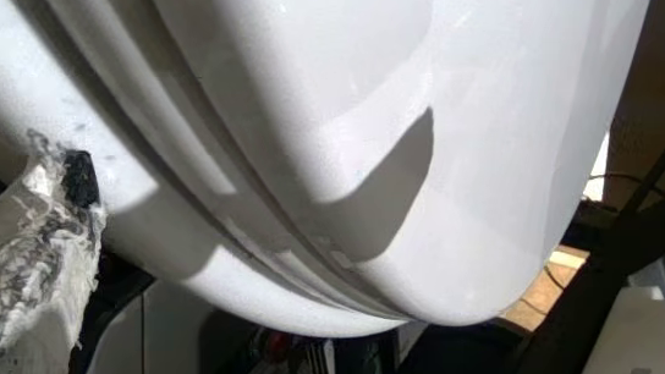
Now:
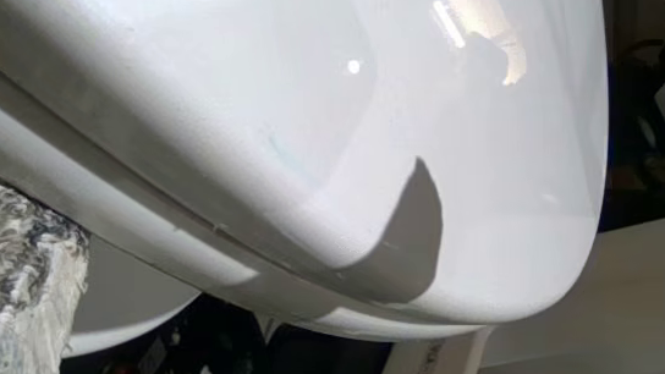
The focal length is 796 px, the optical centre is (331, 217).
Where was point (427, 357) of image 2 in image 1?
out of view
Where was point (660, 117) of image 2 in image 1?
out of view
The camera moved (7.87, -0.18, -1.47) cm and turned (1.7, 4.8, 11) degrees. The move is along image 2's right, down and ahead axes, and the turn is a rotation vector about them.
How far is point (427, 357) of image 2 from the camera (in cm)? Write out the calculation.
Same point in image 1: out of view, so can't triangulate
Depth by eye ≈ 42.0 cm
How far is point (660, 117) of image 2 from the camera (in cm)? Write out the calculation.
Same point in image 1: out of view, so can't triangulate
Depth by eye ≈ 59.3 cm
